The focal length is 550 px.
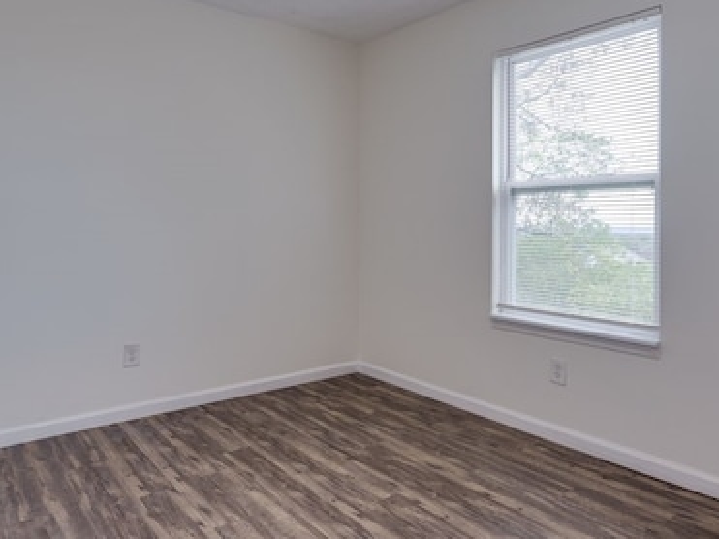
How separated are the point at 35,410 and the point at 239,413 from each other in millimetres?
1141

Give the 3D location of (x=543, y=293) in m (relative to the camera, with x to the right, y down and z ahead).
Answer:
(1.06, 0.13, 3.27)

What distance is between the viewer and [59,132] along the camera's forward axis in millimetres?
3006

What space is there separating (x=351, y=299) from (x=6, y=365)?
7.86 ft

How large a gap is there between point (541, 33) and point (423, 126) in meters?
1.03

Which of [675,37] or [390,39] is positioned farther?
[390,39]

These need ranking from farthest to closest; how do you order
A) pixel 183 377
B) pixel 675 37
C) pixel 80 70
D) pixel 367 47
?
pixel 367 47
pixel 183 377
pixel 80 70
pixel 675 37

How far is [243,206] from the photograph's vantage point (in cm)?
381

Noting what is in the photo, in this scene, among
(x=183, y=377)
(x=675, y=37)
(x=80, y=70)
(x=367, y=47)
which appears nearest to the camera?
(x=675, y=37)

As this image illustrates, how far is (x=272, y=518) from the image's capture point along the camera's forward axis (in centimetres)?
235

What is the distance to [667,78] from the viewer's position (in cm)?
260

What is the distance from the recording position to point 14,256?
9.60ft

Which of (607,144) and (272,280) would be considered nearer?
(607,144)

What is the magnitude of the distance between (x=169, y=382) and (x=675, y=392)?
2821 millimetres

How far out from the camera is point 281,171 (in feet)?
13.1

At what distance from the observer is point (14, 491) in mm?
2519

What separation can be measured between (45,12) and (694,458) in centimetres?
398

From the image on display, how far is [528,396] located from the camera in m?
3.30

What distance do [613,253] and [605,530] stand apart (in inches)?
51.9

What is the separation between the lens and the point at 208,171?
362cm

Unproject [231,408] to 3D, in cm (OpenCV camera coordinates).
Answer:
(-84, 88, 366)

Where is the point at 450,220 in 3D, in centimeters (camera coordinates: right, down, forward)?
(60, -34, 370)

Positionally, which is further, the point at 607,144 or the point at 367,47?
the point at 367,47
